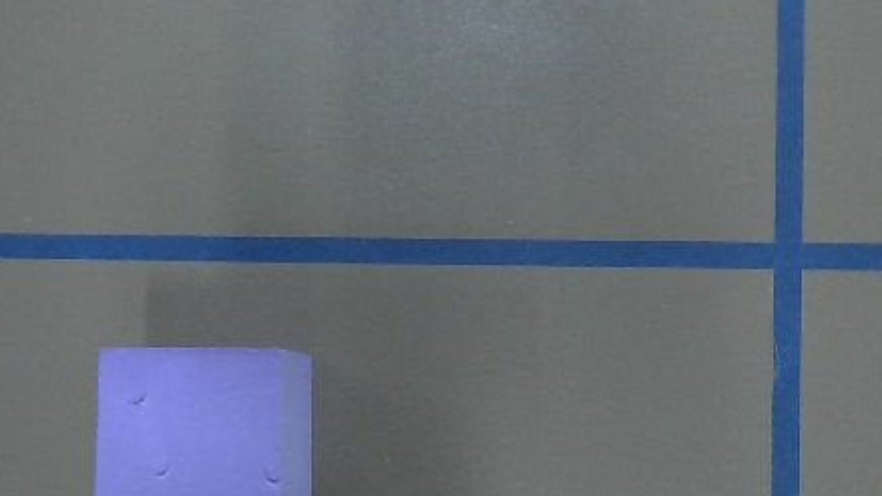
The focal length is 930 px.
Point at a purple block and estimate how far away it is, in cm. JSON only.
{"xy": [201, 428], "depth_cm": 29.8}
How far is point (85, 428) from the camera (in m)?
0.36
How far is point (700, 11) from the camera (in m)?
0.35
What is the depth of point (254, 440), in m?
0.30
